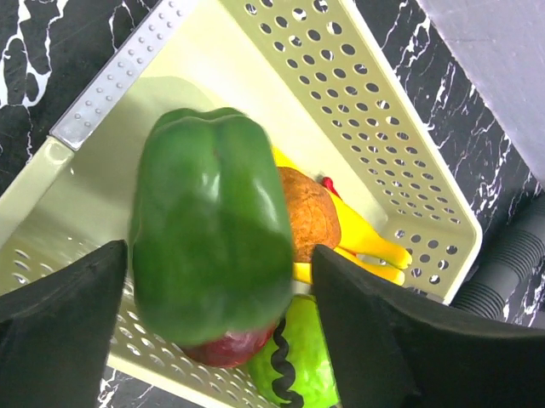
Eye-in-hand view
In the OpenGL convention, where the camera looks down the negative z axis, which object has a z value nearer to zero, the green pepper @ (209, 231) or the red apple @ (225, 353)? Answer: the green pepper
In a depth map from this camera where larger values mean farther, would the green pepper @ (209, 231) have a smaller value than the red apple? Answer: yes
